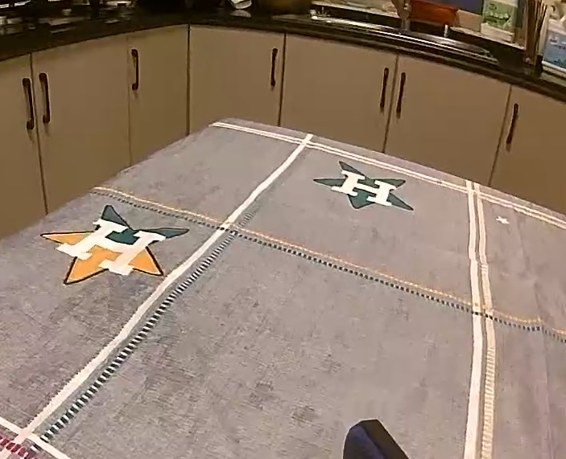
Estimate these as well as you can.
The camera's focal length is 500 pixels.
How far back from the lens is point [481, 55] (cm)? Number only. 145.6
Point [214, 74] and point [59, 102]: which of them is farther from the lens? point [214, 74]
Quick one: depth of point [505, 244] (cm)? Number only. 45.3
